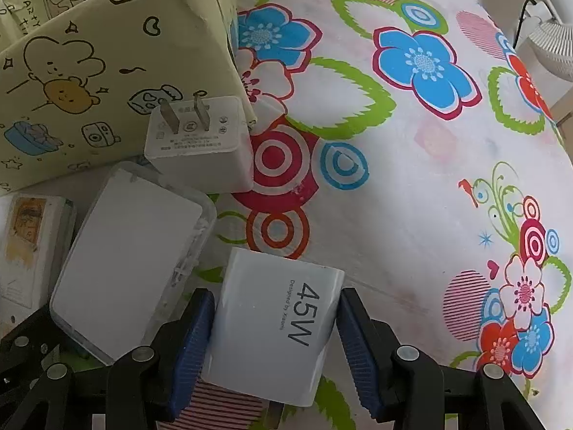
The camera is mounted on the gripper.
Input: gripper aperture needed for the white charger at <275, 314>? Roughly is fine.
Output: Approximately 4 cm
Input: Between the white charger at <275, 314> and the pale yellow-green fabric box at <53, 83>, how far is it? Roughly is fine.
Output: Approximately 12 cm
